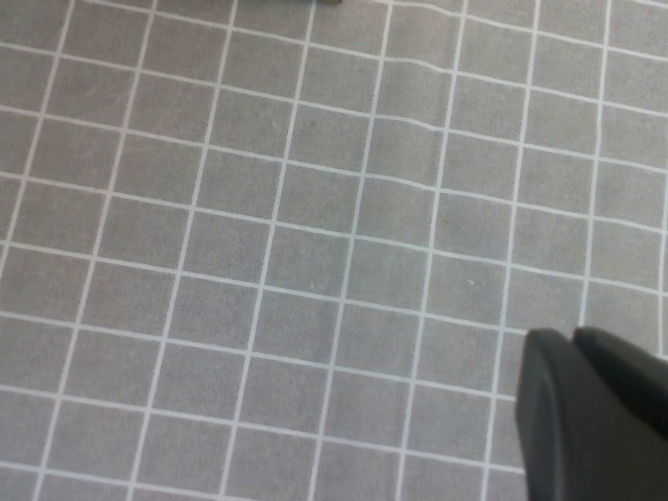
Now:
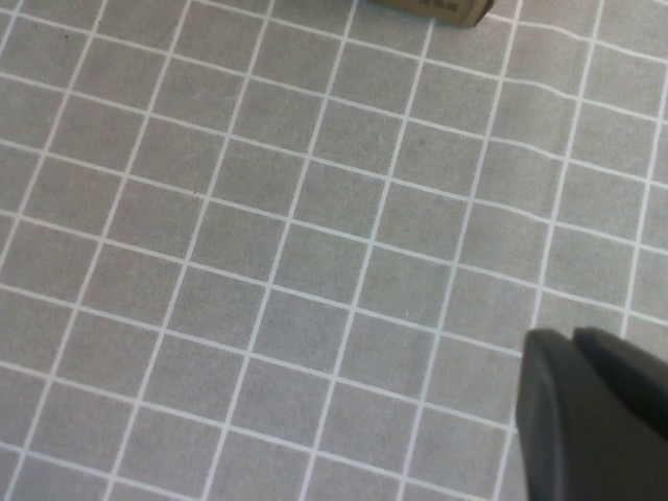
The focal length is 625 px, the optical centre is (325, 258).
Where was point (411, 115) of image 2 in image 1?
[301, 98]
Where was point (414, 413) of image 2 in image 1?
[326, 377]
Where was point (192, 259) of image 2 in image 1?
[100, 254]
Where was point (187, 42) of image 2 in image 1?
[74, 41]
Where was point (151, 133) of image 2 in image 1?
[47, 134]
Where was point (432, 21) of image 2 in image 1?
[313, 5]
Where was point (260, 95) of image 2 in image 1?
[152, 89]
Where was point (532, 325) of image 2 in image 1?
[426, 285]
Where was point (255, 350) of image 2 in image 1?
[170, 335]
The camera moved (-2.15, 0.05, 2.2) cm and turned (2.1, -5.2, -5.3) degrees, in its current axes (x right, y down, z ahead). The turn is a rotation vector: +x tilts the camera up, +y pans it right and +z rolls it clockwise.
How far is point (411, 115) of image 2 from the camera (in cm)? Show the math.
Match in image 1: (301, 98)
Lens distortion: small
Corrected for the turn = (301, 98) rotated by (-2.1, 5.2, 5.3) degrees = (371, 123)
Parallax in x = 371 - 411 = -40 px
Pixels from centre = 371 - 325 = 46 px
Depth = (focal length * move right - pixels from centre * move ahead) / parallax = (625 * (-2.15) - 46 * 2.2) / (-40) = (-1343.75 - 101.2) / (-40) = -1444.95 / (-40) = 36.1 cm
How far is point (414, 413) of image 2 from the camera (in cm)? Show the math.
Match in image 1: (326, 377)
Lens distortion: small
Corrected for the turn = (326, 377) rotated by (-2.1, 5.2, 5.3) degrees = (371, 404)
Parallax in x = 371 - 414 = -43 px
Pixels from centre = 371 - 325 = 46 px
Depth = (focal length * move right - pixels from centre * move ahead) / parallax = (625 * (-2.15) - 46 * 2.2) / (-43) = (-1343.75 - 101.2) / (-43) = -1444.95 / (-43) = 33.6 cm
